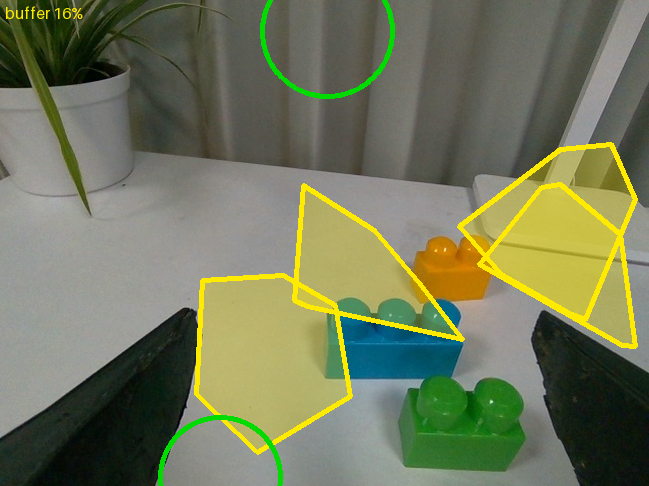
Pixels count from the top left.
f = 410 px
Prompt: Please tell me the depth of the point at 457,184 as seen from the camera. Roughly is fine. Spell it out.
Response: Six hundred ninety-three millimetres

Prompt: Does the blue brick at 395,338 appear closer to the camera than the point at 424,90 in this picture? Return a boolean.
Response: True

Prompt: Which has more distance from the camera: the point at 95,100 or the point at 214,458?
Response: The point at 95,100

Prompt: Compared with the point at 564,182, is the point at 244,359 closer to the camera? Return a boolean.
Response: True

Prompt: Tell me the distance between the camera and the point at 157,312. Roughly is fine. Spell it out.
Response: Three hundred forty-eight millimetres

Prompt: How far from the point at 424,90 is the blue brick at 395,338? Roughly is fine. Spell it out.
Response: Four hundred thirty-five millimetres

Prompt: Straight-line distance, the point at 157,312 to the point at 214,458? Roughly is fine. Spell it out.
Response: One hundred forty-seven millimetres

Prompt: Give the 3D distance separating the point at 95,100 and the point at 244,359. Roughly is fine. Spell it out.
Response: Three hundred forty-eight millimetres

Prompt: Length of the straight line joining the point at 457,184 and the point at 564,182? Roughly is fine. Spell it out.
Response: One hundred eighty millimetres

